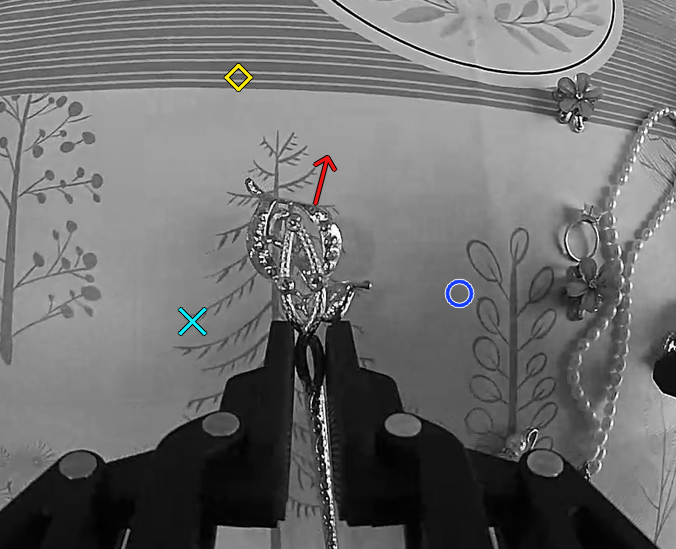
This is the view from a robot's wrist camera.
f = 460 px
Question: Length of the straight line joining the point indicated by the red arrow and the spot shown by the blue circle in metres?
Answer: 0.066

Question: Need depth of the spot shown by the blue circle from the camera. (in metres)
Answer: 0.157

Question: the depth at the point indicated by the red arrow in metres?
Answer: 0.156

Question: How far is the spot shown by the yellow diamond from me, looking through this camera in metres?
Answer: 0.156

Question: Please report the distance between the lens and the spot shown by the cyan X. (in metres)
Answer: 0.145

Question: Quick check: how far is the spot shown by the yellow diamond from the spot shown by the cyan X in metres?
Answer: 0.090

